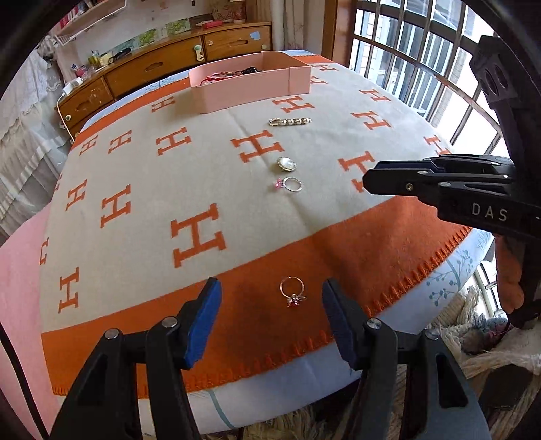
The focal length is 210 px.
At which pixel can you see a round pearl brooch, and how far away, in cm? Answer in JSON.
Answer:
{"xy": [287, 165], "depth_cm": 19.0}

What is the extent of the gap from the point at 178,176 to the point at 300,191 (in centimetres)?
12.6

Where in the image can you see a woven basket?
[450,311]

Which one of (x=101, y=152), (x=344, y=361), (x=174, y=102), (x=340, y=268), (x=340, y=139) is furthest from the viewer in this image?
(x=174, y=102)

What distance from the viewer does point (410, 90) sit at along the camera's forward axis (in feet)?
3.41

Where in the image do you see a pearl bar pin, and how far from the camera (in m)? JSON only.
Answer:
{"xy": [290, 120], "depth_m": 0.228}

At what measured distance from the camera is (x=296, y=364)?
115mm

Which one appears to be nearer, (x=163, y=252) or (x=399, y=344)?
(x=399, y=344)

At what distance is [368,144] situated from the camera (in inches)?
8.38

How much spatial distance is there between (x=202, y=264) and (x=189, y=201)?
6.5 centimetres

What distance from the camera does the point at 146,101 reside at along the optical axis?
314 millimetres

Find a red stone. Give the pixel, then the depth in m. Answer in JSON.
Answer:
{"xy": [293, 302], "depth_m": 0.137}

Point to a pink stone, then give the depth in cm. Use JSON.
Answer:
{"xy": [290, 184], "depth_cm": 18.5}

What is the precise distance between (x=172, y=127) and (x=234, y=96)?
0.10 metres

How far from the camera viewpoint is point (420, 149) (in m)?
0.21

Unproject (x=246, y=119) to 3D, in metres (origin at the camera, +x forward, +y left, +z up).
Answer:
(0.240, 0.030, 0.142)

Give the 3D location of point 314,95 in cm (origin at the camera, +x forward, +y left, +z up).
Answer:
(27.3, -7.2, 21.3)

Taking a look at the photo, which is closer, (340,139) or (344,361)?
(344,361)

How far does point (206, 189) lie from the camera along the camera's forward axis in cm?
18.7

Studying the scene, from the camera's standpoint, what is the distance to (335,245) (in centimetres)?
15.6

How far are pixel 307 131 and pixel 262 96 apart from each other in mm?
105

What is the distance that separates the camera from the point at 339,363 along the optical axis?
0.11 meters

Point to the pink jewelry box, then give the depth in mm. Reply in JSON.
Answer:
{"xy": [250, 87], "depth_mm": 243}
